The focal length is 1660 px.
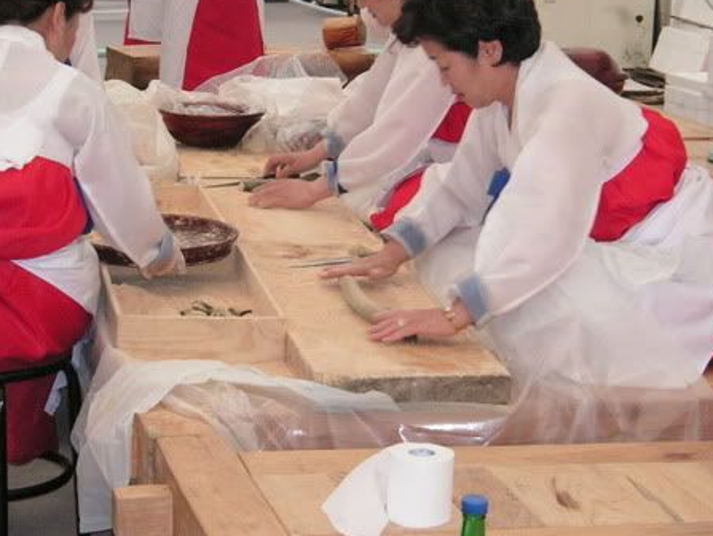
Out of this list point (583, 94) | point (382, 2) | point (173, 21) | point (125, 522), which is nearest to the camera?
point (125, 522)

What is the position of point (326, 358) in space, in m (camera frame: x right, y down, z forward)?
(-0.05, 0.16, 2.87)

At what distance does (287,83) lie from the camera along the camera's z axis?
192 inches

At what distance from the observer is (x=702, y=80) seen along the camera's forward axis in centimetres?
595

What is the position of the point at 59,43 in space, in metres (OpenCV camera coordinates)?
(-0.58, -0.44, 3.24)

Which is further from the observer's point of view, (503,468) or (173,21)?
(173,21)

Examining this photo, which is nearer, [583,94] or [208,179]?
[583,94]

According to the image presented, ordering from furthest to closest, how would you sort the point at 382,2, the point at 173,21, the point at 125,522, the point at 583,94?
1. the point at 173,21
2. the point at 382,2
3. the point at 583,94
4. the point at 125,522

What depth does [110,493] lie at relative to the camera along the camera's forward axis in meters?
2.92

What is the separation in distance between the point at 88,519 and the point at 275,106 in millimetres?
1999

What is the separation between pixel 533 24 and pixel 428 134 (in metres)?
0.89

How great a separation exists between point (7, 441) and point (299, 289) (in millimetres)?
631

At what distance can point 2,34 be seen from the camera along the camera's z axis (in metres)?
3.15

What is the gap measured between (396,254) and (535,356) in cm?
43

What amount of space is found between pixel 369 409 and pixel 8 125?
852mm

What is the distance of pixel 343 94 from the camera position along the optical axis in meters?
4.68

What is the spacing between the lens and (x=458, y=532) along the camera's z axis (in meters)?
2.35

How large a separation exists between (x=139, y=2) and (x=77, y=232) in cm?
348

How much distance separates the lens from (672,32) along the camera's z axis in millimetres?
8256

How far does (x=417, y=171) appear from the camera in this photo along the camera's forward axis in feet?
12.7

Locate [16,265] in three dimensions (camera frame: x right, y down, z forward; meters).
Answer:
(-0.63, 0.00, 3.05)

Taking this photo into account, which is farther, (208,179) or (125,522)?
(208,179)

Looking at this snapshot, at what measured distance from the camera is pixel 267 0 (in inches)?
485
